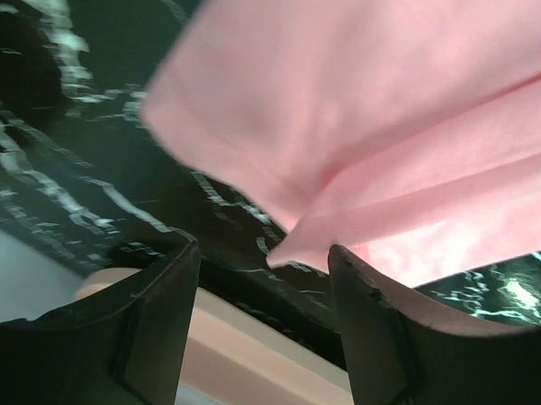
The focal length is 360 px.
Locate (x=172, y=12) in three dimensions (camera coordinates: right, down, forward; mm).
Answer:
(-38, -75, 138)

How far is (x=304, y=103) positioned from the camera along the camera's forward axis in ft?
0.479

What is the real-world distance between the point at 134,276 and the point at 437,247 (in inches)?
5.70

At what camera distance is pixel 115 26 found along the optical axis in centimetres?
14.8

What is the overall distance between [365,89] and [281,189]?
2.54 inches

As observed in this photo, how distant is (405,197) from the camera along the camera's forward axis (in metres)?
0.148

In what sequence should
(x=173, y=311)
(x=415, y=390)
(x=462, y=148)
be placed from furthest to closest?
(x=462, y=148)
(x=173, y=311)
(x=415, y=390)

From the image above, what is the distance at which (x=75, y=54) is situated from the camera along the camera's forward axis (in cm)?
16.3

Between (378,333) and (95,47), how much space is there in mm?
163

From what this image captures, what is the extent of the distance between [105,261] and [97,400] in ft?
0.837

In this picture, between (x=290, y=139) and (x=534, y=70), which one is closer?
(x=534, y=70)

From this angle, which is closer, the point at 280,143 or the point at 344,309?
the point at 344,309

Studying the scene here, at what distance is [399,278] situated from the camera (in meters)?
0.196

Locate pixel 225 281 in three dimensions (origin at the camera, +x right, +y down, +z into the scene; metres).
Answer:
(-0.034, 0.059, 0.267)

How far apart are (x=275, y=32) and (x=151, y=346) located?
0.113 meters

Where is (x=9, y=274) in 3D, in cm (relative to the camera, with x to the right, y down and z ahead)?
(-24.4, 6.8, 32.6)

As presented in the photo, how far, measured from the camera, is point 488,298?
203 mm

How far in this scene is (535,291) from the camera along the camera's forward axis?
0.189m

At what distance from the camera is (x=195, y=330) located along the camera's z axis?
26.9 centimetres

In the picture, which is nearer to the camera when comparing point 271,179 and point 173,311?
point 173,311

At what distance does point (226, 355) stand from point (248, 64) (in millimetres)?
234

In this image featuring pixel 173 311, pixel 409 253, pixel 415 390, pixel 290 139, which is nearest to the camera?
pixel 415 390

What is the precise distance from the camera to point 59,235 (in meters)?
0.288
